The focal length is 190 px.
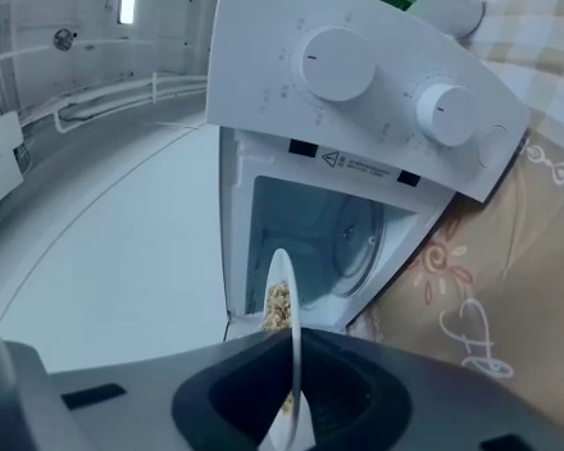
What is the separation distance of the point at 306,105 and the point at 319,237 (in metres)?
0.432

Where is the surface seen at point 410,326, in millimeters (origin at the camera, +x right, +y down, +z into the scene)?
(172, 134, 208)

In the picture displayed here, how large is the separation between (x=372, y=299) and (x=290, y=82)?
34.4 cm

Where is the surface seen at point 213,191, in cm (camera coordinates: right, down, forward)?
(-46.1, -23.0, 127.0)

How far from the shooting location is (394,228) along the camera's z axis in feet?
0.742

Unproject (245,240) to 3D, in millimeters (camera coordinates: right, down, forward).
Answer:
(-42, 17, 222)

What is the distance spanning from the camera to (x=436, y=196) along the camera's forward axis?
0.540 ft

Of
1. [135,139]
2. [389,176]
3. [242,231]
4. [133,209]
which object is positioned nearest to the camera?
[389,176]

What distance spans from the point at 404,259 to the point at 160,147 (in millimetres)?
2156

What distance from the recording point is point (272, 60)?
0.090 meters

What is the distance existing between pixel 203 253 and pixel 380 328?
0.800 m

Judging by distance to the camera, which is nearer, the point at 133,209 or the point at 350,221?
the point at 350,221

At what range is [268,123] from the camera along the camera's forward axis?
0.373ft

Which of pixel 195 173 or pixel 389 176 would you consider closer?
pixel 389 176

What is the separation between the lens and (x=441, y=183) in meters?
0.126

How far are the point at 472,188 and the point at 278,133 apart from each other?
0.557 ft

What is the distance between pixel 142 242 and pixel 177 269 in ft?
0.868

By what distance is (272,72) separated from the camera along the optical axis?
3.73 inches

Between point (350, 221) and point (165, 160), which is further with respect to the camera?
point (165, 160)

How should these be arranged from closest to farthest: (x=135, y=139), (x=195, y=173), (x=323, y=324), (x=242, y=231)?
(x=242, y=231)
(x=323, y=324)
(x=195, y=173)
(x=135, y=139)

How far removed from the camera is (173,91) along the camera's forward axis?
234.0 cm

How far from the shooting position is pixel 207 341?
1.892 feet

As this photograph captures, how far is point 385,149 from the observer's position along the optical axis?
116mm
